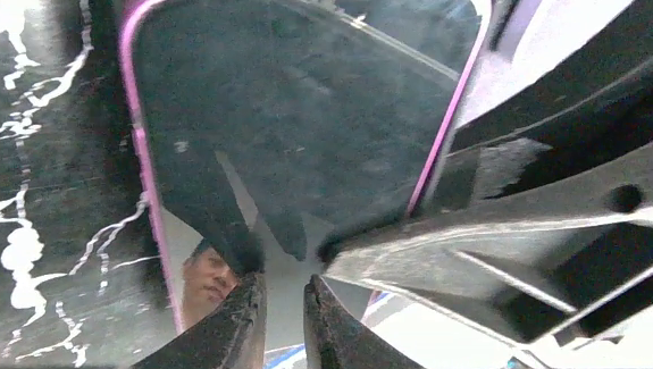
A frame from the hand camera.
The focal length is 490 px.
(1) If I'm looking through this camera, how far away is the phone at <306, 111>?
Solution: 10.7 cm
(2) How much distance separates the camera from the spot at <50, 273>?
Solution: 12.1 cm
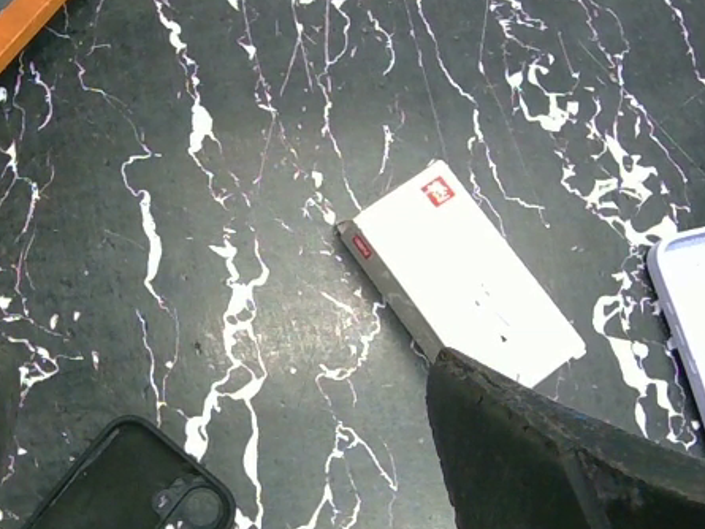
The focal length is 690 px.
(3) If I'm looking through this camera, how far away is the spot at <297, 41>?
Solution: 38.2 cm
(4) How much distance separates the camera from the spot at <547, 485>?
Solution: 9.9 cm
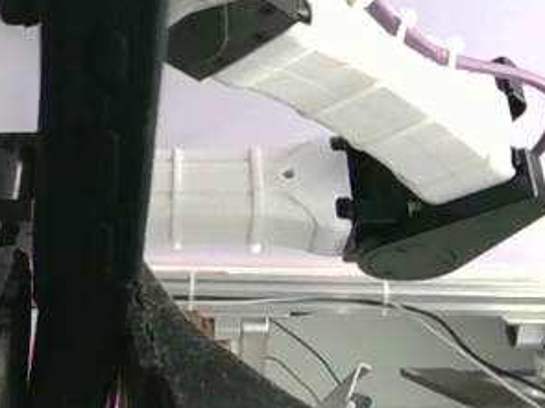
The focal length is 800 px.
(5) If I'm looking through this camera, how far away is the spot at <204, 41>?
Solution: 31.7 cm
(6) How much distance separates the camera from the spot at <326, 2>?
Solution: 35.7 cm
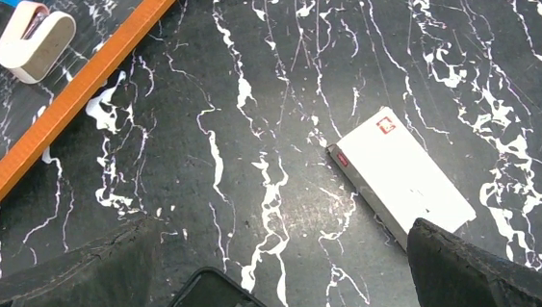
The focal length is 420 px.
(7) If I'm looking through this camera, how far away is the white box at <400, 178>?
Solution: 31.9 cm
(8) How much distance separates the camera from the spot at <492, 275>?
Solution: 8.8 cm
